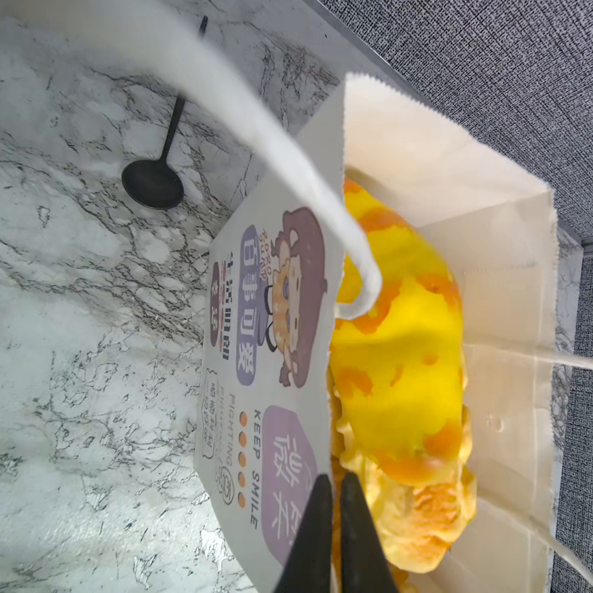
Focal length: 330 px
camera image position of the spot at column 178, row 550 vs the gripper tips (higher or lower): Lower.
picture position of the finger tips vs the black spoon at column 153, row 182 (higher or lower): Lower.
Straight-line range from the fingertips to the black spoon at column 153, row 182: 0.30 metres.
